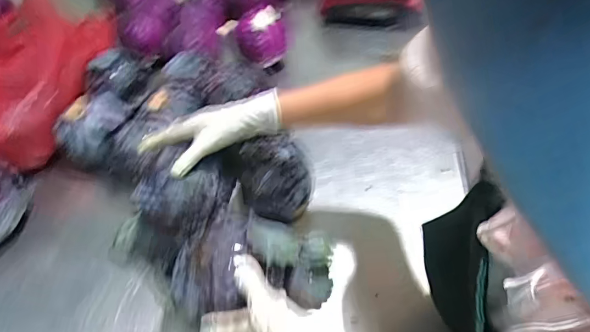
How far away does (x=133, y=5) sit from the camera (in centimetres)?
99.7

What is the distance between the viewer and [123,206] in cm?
69.5

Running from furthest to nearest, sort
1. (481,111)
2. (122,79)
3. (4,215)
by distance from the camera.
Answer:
(122,79) > (4,215) > (481,111)

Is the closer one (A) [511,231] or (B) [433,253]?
(A) [511,231]

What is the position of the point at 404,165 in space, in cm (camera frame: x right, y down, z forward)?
(20.2, -0.2, 74.8)

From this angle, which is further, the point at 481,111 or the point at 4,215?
the point at 4,215

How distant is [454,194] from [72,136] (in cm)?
66.8

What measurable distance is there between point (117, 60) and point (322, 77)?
1.858ft

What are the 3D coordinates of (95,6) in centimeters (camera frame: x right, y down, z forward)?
(-51.0, -40.8, 103.0)

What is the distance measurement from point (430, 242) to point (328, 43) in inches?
28.44

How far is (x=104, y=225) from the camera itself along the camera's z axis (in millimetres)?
696

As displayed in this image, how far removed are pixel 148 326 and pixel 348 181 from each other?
39.7 centimetres

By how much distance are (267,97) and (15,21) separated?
73.4cm

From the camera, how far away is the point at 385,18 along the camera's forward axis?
1008mm

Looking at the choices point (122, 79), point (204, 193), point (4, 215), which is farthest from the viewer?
point (122, 79)

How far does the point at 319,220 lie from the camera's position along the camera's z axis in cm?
65.9

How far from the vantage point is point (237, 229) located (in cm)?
50.5

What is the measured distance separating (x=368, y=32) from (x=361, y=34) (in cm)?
2.0

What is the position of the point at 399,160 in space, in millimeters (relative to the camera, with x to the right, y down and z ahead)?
(196, -11, 754)

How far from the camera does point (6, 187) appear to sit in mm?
631

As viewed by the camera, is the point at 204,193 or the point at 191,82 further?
the point at 191,82

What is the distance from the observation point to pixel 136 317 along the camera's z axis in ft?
1.90

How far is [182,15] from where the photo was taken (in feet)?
2.91
